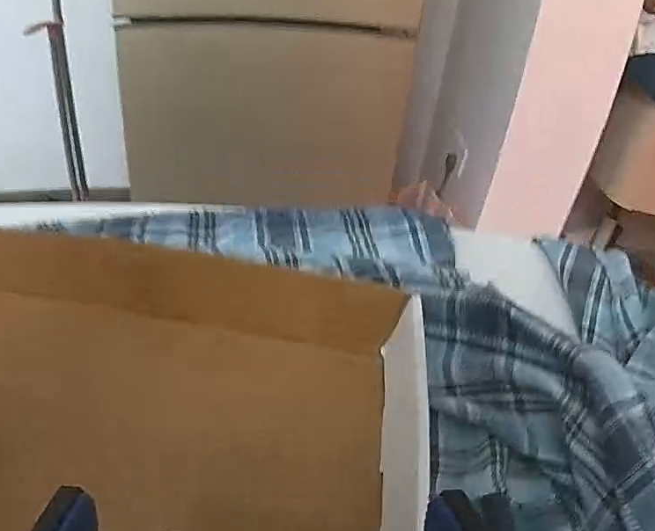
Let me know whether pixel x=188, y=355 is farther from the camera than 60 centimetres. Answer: no
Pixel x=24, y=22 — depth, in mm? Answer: 1214 millimetres
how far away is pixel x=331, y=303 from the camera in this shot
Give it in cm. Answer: 24.8 centimetres
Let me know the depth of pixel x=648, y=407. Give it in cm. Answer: 21.3 centimetres
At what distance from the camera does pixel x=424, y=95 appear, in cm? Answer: 151.1 centimetres
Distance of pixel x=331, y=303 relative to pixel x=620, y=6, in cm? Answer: 107.8 centimetres
